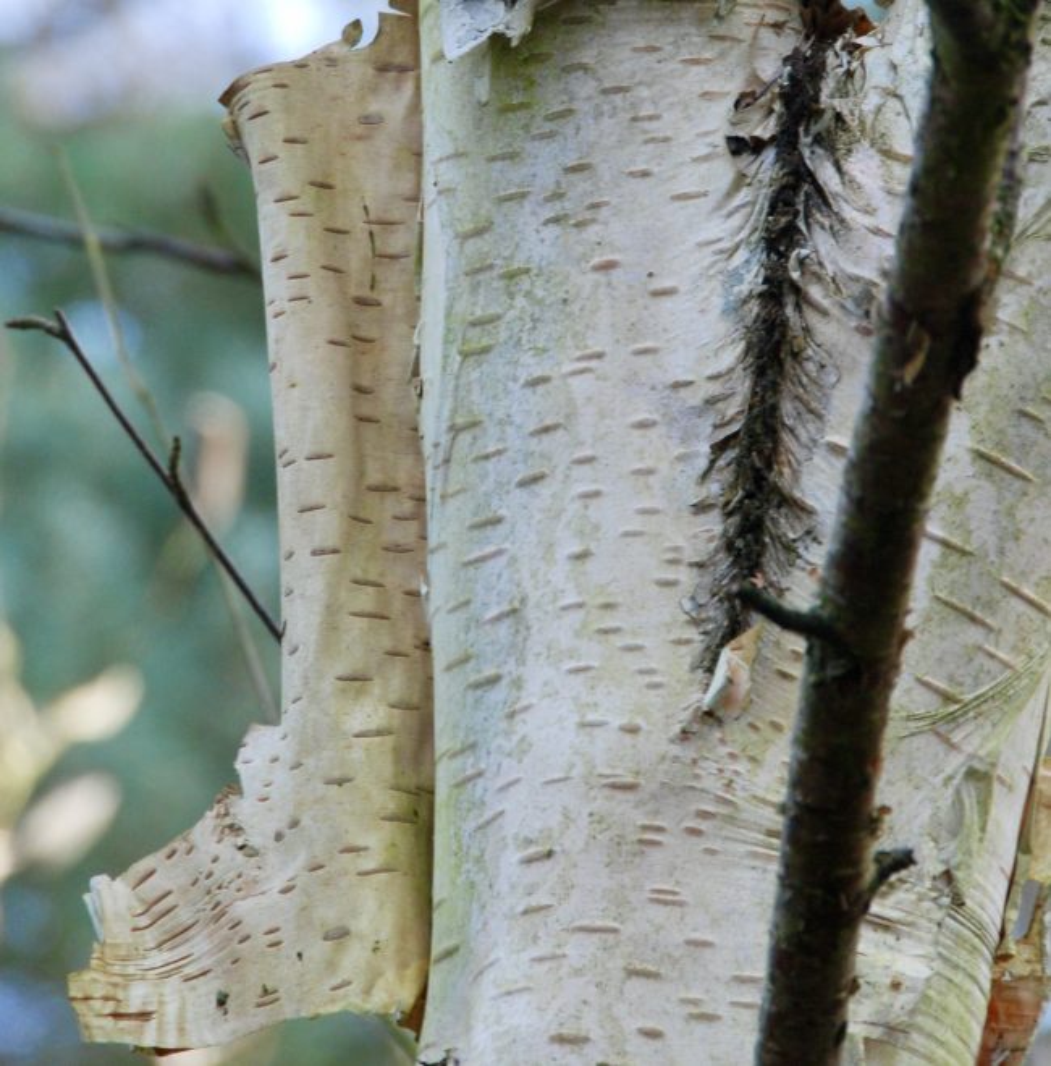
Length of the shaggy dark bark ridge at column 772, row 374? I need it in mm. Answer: 194
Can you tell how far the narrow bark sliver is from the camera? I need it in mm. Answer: 962
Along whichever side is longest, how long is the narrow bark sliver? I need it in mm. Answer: 338
